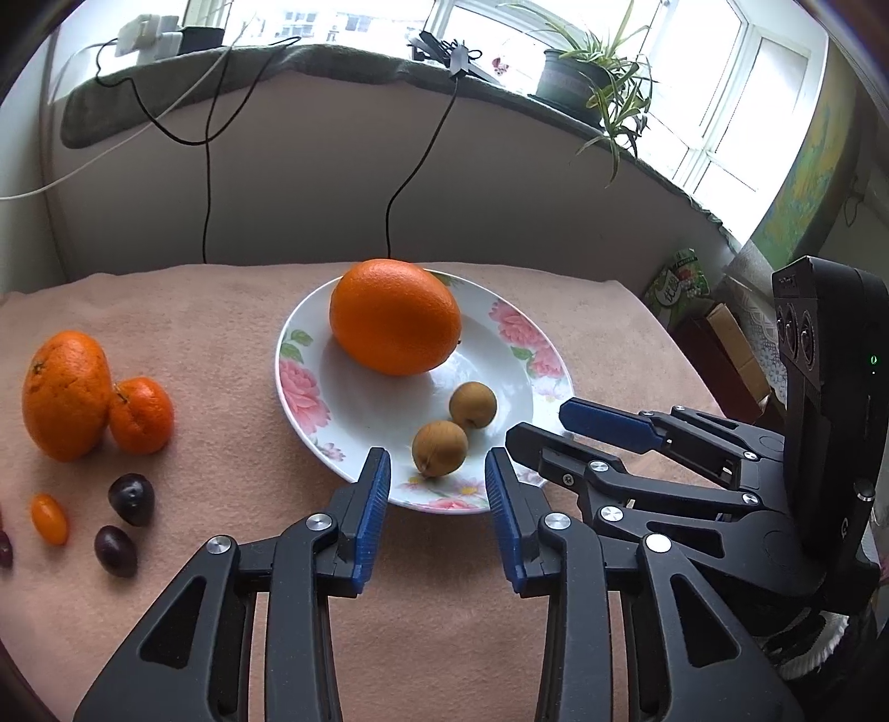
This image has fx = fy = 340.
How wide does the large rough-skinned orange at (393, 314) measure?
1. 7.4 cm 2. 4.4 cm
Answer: 1
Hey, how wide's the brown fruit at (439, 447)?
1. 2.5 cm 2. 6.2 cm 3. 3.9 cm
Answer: 1
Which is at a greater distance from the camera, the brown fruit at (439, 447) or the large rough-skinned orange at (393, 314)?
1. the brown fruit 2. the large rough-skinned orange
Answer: 2
